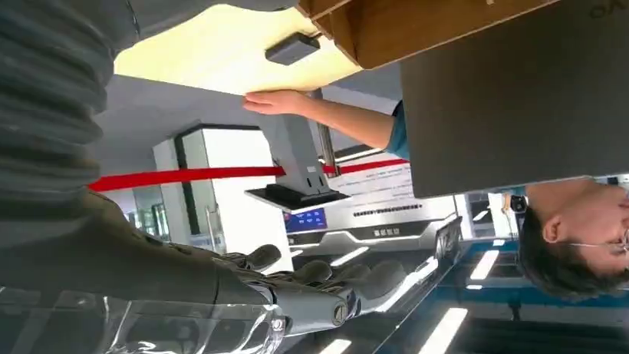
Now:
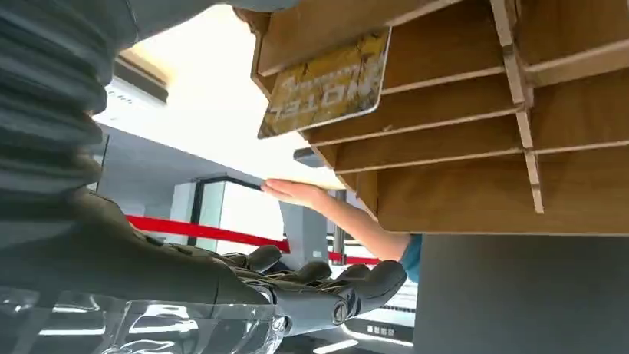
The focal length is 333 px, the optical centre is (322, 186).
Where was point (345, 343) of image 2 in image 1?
[356, 252]
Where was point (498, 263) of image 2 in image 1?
[466, 80]
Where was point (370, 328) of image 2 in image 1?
[376, 232]
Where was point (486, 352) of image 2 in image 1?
[468, 154]
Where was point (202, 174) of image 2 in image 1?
[178, 127]
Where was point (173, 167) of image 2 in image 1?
[145, 127]
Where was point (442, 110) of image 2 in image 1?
out of view
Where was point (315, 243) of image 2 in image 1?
[307, 159]
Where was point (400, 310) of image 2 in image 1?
[400, 209]
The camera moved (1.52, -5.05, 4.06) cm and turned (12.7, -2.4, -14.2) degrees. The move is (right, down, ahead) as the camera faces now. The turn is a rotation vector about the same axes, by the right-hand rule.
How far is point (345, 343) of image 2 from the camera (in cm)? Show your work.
Match in image 1: (356, 252)
Lens distortion: small
Corrected for the turn = (356, 252) rotated by (-12.7, 2.4, 14.2) degrees = (345, 342)
Shift in y = 342 − 343 = -1 px, too small to triangulate
Depth by eye ≈ 607.4 cm
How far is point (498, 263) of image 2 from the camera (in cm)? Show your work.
Match in image 1: (466, 80)
Lens distortion: small
Corrected for the turn = (466, 80) rotated by (-12.7, 2.4, 14.2) degrees = (490, 194)
Shift in y = 194 − 263 = -69 px
Pixels from centre = 194 − 186 = 8 px
Depth = (focal length × move down − pixels from centre × move ahead) ÷ shift = (333 × (-5.05) − 8 × 4.06) ÷ (-69) = (-1681.65 − 32.48) ÷ (-69) = -1714.13 ÷ (-69) = 24.8 cm
